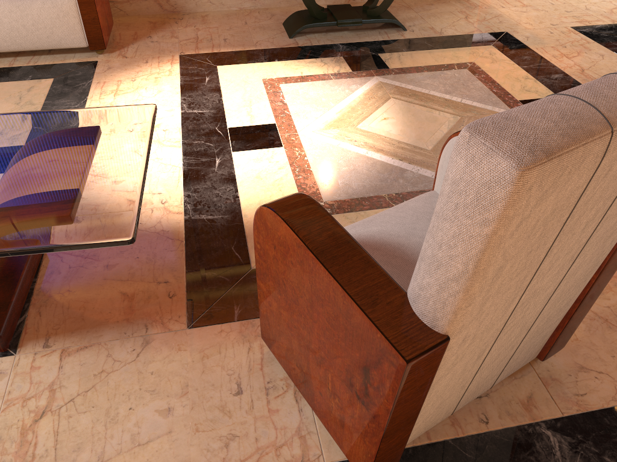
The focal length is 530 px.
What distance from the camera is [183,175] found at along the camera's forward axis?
2.34 metres

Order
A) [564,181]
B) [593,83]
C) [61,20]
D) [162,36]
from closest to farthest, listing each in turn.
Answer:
1. [564,181]
2. [593,83]
3. [61,20]
4. [162,36]

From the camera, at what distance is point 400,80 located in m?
3.14

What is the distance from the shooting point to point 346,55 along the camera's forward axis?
11.3 ft

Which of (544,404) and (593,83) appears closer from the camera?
(593,83)

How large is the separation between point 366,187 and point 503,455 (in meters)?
1.20

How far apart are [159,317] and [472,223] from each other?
1.22m

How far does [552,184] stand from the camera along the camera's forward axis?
744 millimetres

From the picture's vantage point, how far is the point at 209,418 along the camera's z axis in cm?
143

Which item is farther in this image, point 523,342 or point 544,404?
point 544,404

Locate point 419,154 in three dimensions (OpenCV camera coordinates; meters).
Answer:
(0.52, -0.26, 2.49)

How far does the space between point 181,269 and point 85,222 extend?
1.99 ft

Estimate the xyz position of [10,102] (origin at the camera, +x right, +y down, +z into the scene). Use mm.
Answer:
(-1620, -583, 2903)

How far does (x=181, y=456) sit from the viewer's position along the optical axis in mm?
1345

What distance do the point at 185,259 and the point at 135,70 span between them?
70.3 inches

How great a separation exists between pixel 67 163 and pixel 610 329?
1.71 meters

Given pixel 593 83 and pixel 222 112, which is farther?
pixel 222 112

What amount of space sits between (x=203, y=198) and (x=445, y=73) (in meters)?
1.79

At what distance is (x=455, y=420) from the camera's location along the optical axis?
1.42 metres

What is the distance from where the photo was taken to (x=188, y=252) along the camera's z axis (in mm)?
1949

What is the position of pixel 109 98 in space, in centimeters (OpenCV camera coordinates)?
(-110, -62, 295)

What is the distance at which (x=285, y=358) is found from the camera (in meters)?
1.45

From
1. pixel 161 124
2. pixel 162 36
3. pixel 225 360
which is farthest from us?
pixel 162 36
